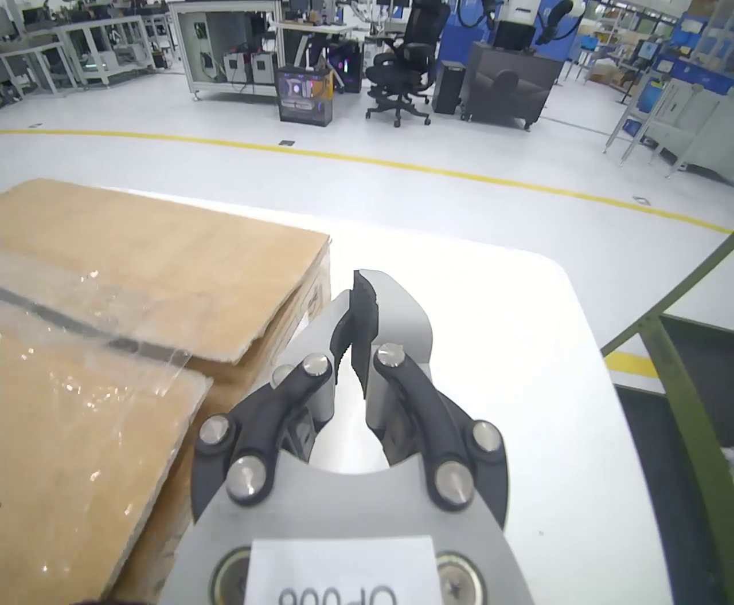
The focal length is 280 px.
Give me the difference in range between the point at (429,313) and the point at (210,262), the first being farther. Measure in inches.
7.5 inches

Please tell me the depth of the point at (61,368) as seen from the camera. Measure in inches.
4.8 inches

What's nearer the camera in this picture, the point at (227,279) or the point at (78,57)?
the point at (227,279)

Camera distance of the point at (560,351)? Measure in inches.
13.2 inches

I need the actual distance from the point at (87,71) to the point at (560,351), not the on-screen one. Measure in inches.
206.6 inches

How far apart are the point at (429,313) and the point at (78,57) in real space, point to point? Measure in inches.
204.9 inches

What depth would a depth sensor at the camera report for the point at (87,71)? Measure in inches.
117.7 inches

